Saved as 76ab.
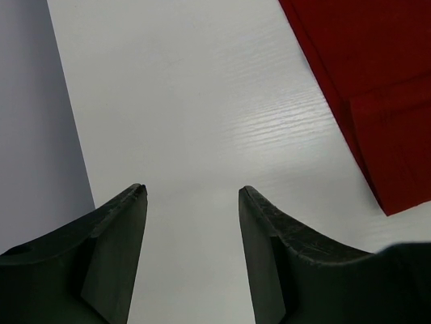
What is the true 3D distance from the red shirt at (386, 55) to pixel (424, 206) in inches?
4.5
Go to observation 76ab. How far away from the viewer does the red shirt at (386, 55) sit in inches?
9.3
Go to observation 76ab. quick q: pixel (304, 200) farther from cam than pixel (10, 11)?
No.
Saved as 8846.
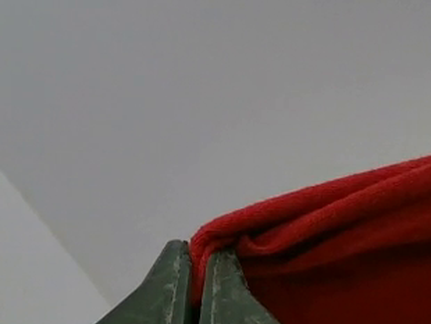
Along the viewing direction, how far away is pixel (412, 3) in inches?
24.5
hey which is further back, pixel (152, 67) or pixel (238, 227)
pixel (152, 67)
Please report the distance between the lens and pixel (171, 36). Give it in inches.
24.2
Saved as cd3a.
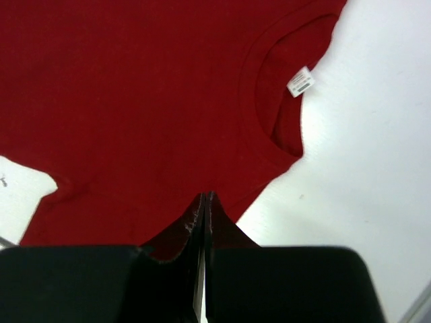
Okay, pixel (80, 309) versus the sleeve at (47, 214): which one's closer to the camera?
pixel (80, 309)
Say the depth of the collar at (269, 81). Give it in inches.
11.6
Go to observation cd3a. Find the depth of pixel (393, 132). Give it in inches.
11.8
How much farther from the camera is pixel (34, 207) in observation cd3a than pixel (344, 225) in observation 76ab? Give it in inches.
3.0
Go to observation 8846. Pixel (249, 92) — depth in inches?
25.9
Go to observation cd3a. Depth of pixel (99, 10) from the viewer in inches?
11.6
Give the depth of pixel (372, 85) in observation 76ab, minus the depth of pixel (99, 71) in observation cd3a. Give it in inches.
-2.5
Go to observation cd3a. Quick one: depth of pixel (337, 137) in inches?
12.0
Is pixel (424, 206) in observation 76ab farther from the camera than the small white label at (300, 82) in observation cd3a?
No.
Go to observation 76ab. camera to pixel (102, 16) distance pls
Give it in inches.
12.7
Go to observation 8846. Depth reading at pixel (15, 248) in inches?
24.9
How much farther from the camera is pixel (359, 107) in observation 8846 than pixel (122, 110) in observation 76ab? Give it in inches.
14.0
